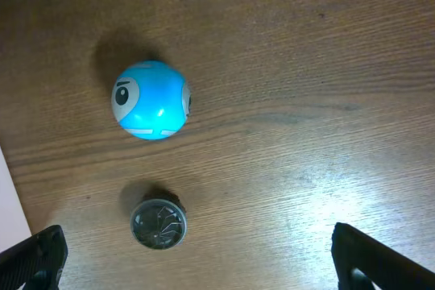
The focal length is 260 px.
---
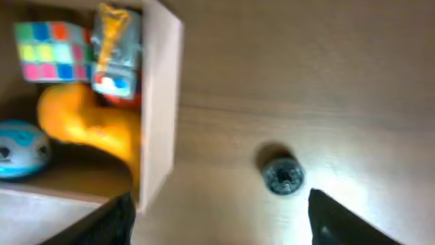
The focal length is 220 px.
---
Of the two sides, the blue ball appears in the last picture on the left.
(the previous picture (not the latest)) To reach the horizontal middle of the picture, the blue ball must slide right.
